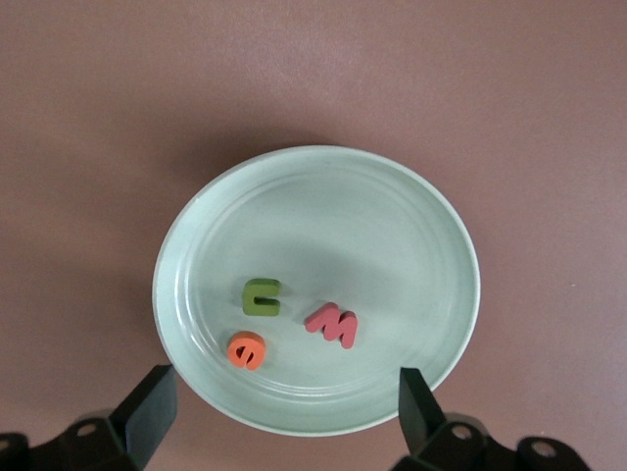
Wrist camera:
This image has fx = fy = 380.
Does the end effector have to travel left to line up with the green plate seen at (338,223)?
(A) Yes
(B) No
Answer: (B) No
What is the remaining forward travel for the fingers to reach the green plate seen at (338,223)?
(A) 0.08 m
(B) 0.06 m
Answer: (A) 0.08 m
Relative to the claw's center line in the wrist camera, how far up or down is the green plate seen at (338,223)?
(A) 0.06 m down
(B) 0.06 m up
Answer: (B) 0.06 m up
